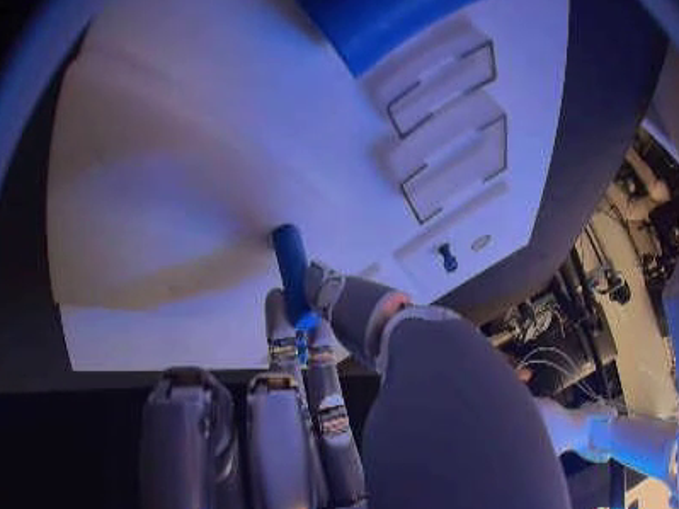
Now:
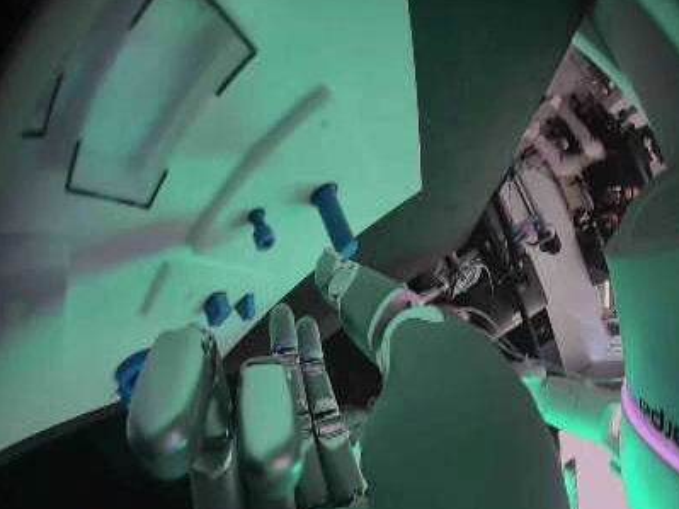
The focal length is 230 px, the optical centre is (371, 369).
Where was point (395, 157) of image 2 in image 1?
[519, 222]
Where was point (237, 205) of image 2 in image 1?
[434, 238]
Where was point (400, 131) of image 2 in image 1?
[527, 206]
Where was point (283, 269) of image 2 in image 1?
[427, 292]
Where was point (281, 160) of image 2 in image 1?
[467, 217]
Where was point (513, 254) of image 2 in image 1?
[587, 301]
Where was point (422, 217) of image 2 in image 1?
[521, 265]
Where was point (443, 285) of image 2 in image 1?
[514, 329]
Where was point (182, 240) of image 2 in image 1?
[393, 251]
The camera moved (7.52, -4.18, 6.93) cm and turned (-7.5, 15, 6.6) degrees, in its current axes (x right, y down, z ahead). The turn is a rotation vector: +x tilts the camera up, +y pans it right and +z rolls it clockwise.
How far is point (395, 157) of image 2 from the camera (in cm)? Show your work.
In image 1: (519, 222)
Lens distortion: too large to triangulate
Depth by eye ≈ 15.6 cm
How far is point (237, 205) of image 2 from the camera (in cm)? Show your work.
In image 1: (434, 238)
Lens distortion: too large to triangulate
Depth by eye ≈ 11.0 cm
